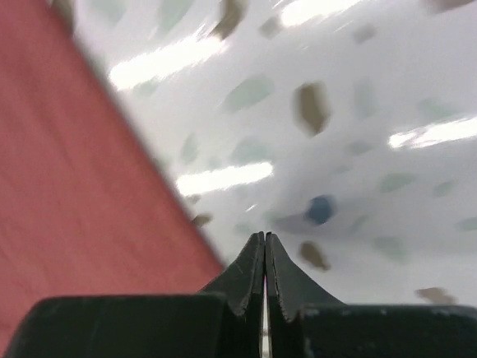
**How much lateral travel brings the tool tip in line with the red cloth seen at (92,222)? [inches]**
From here, 3.9 inches left.

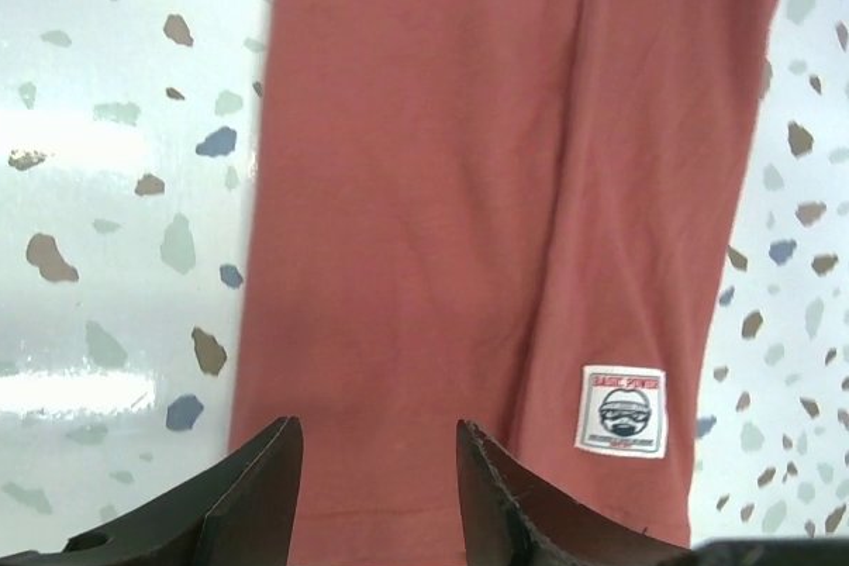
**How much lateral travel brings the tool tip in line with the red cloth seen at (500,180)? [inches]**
From here, 1.9 inches right.

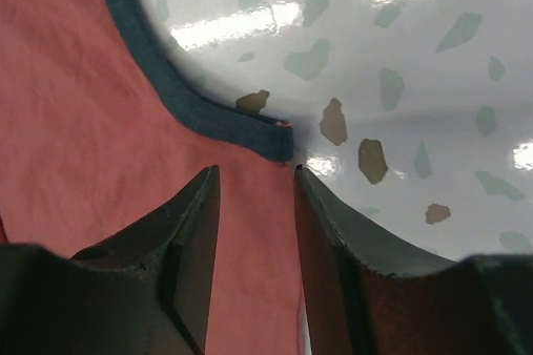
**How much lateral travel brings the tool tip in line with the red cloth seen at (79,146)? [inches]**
From here, 4.3 inches left.

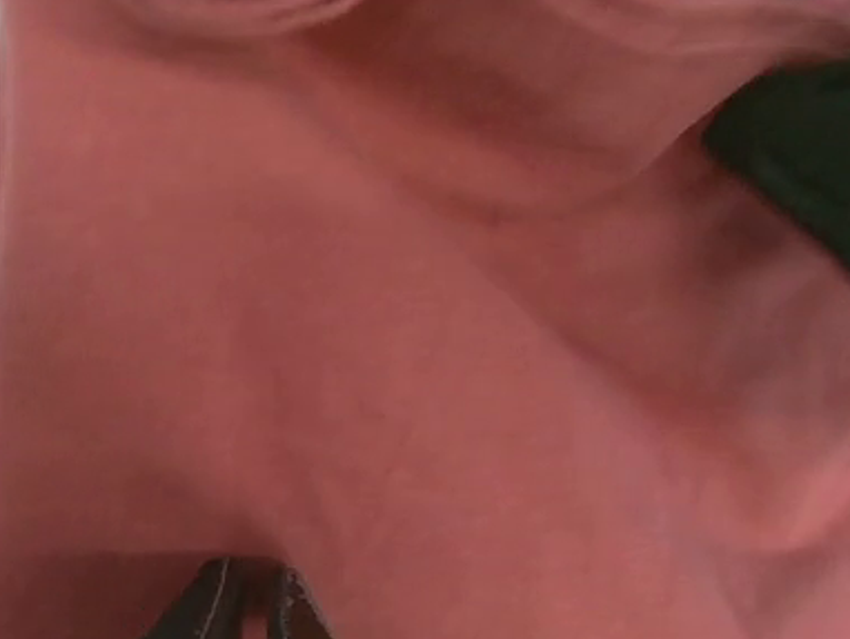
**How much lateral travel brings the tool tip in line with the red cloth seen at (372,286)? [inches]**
From here, 0.8 inches right.

